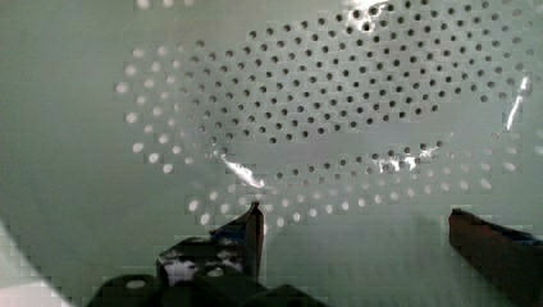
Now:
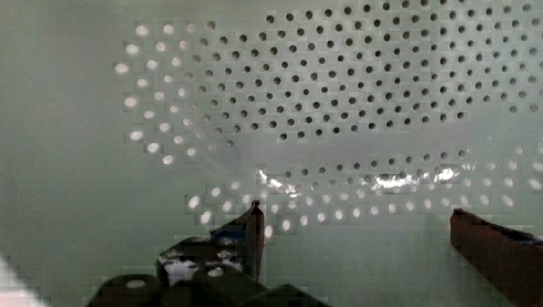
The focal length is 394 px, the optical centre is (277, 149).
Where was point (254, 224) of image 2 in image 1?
on the gripper
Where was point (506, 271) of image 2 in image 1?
on the gripper
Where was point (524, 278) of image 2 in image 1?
on the gripper
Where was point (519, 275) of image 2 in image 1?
on the gripper
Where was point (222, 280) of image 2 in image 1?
on the gripper
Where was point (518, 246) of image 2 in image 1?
on the gripper
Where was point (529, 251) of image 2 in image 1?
on the gripper
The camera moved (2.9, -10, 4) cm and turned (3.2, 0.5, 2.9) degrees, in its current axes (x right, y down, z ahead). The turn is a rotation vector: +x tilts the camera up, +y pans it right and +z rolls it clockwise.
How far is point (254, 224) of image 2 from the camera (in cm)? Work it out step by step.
Same point in image 1: it moves with the camera, so can't triangulate
Depth by eye: about 14.0 cm
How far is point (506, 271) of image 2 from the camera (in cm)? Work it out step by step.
Same point in image 1: it moves with the camera, so can't triangulate
Depth by eye: about 13.1 cm
